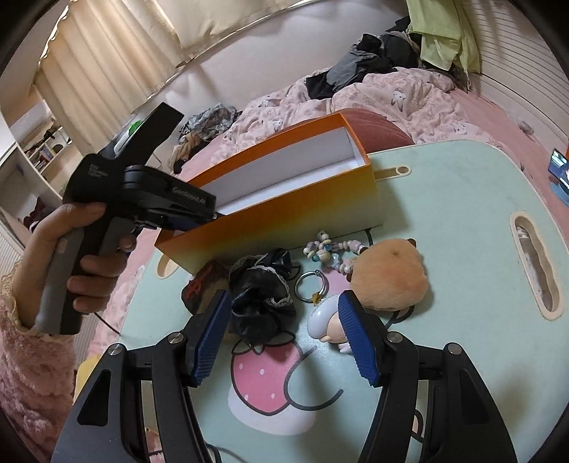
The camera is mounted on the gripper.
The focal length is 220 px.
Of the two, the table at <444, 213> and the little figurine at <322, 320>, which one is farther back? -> The table.
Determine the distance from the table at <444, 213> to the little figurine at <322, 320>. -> 14.6cm.
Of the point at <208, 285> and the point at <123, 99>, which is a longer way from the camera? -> The point at <123, 99>.
